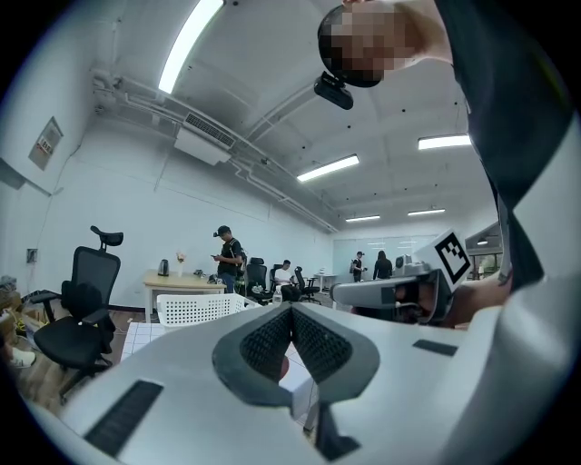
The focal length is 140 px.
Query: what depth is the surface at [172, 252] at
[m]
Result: around 1.945 m
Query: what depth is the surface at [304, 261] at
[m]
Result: around 4.773 m
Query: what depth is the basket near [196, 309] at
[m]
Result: around 0.461 m
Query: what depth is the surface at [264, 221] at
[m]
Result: around 3.537 m
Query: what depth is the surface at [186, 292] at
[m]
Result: around 2.094 m
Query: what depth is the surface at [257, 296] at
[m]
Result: around 2.814 m
